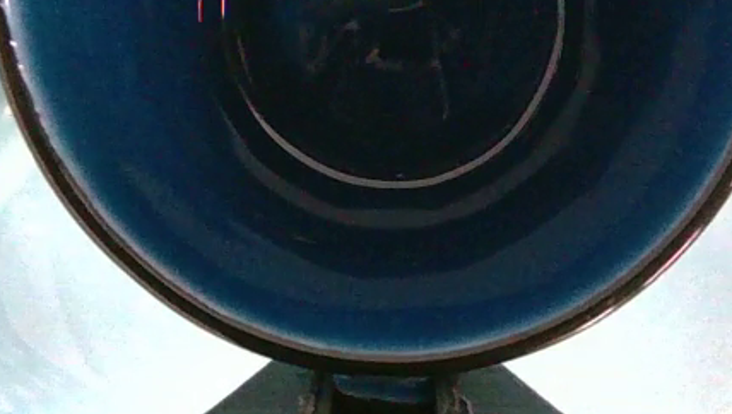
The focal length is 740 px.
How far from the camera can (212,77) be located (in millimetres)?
137

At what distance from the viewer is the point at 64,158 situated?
0.090 m

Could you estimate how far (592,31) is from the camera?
0.125 m

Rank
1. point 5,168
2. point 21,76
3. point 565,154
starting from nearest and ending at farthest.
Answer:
point 21,76
point 565,154
point 5,168

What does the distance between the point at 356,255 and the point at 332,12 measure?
0.175 feet

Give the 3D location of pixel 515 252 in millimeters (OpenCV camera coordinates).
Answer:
(22, 7, 109)

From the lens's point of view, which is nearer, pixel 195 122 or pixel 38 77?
pixel 38 77

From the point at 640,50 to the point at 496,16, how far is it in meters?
0.040

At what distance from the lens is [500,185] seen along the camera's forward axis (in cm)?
13.1

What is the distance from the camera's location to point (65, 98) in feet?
0.309

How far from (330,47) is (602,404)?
0.113 m

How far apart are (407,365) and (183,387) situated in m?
0.105

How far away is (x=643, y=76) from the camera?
10.9cm

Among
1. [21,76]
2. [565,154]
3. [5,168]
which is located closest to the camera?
[21,76]

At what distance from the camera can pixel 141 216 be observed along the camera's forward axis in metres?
0.096

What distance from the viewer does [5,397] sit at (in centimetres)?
18.2

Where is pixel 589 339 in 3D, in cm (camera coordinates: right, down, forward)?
(5.6, 3.3, 18.1)

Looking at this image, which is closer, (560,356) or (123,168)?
(123,168)

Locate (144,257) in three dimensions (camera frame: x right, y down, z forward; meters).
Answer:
(-0.027, 0.006, 0.091)

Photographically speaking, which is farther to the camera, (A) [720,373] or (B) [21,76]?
(A) [720,373]

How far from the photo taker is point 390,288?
10.9 centimetres

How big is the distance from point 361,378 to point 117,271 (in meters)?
0.098

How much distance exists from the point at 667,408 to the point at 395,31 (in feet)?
0.391
